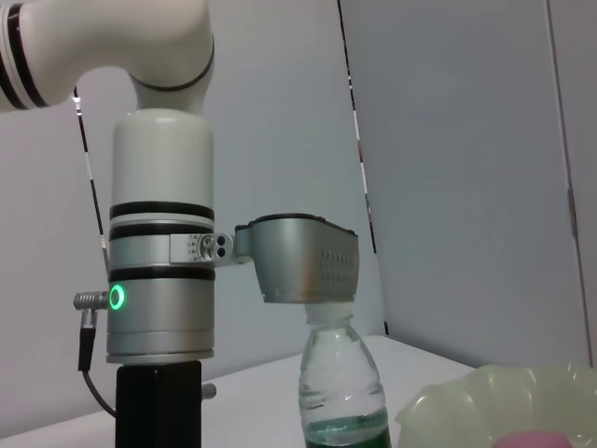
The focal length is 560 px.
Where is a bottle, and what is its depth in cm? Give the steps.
Location: (340, 389)
Endpoints: (299, 382), (378, 373)
Apparent size = √((378 − 299)² + (382 − 373)²) = 80 px
True size ≈ 5.4 cm
Distance = focal length × true size / apparent size = 560 × 5.4 / 80 = 37.8 cm
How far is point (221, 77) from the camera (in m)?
0.81
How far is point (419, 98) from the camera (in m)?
0.73
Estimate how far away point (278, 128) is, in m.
0.85
